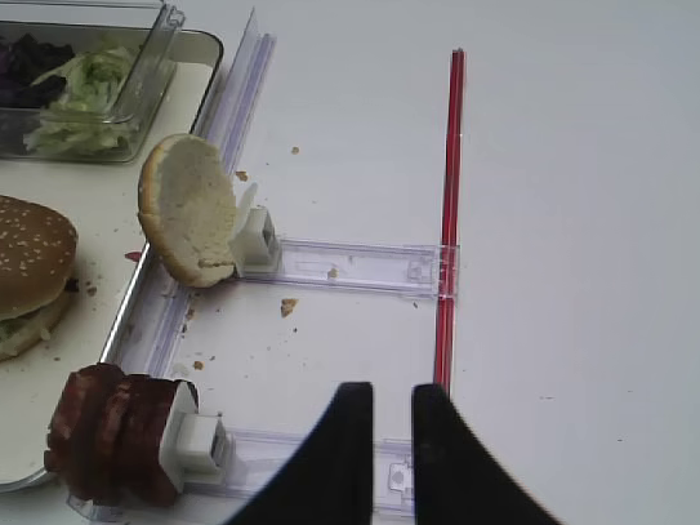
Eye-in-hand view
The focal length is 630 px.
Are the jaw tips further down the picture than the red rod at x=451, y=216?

yes

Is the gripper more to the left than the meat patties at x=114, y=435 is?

no

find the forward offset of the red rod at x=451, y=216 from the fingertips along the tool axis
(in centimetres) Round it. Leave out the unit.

31

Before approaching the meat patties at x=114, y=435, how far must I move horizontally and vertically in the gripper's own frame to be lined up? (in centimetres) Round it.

12 left / 10 down

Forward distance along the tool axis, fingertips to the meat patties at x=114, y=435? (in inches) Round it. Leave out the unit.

5

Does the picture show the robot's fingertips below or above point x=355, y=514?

above

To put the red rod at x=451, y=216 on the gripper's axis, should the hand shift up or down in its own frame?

down

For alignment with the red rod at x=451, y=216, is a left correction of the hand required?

no

